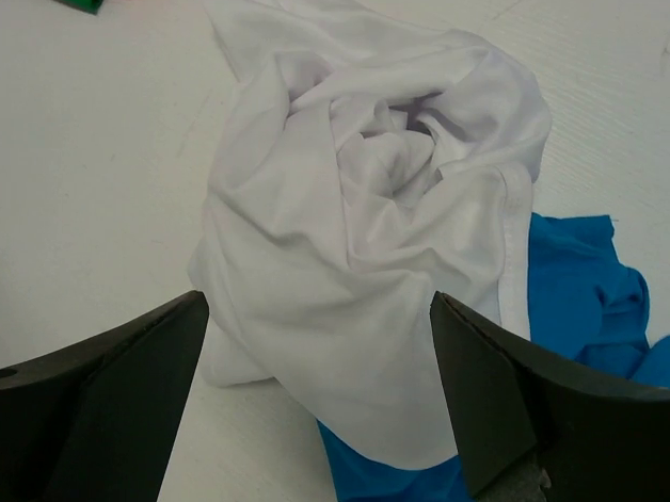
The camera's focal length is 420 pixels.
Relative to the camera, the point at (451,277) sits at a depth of 19.4 cm.
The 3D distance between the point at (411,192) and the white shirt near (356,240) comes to 7.7 cm.
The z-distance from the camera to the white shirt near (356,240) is 19.1 cm.
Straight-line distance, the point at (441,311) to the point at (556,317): 10.6 cm.
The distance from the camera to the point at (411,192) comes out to 25.2 cm.
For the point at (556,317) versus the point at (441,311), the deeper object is the point at (556,317).
